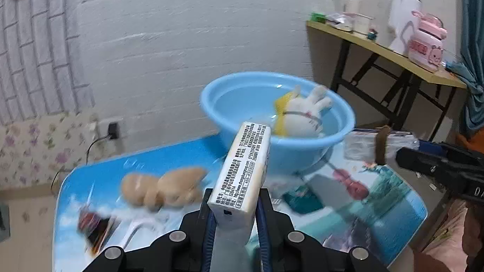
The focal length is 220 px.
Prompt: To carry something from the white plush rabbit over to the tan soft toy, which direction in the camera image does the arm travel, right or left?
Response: Left.

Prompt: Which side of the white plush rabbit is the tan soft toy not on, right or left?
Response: Right.

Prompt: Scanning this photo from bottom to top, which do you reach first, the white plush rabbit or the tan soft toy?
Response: The tan soft toy.

